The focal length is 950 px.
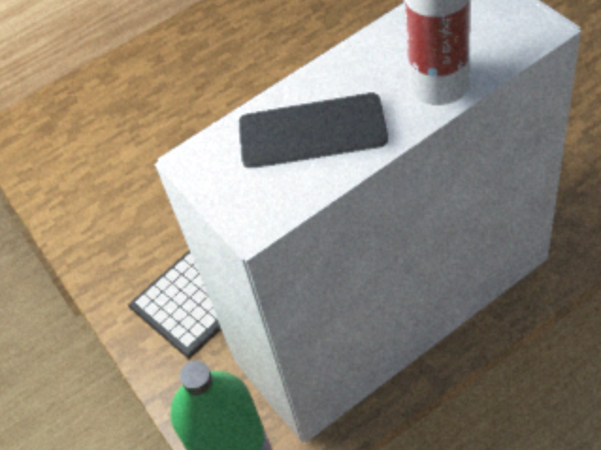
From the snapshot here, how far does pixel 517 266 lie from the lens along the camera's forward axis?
1.260m

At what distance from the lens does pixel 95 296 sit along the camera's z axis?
137.3 centimetres

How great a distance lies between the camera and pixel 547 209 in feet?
3.952

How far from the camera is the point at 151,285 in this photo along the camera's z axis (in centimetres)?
135.4

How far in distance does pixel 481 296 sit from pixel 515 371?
2.265 ft

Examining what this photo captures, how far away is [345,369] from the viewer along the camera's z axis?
3.722 feet

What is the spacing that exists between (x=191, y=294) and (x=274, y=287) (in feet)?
1.428

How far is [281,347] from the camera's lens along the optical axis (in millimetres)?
1002

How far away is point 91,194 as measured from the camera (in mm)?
1488

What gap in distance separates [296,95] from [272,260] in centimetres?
18.9

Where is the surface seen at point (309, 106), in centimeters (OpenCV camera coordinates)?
(0.9, -11.9, 95.1)

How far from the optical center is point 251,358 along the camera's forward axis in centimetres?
114.5

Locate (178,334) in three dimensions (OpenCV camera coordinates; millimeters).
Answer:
(-168, 150, 1296)

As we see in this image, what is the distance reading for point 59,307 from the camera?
2.119 metres

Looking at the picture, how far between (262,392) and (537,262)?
0.415 meters

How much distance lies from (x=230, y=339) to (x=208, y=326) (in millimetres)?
108

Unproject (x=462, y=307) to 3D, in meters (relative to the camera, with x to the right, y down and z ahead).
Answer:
(0.211, 0.108, 1.234)
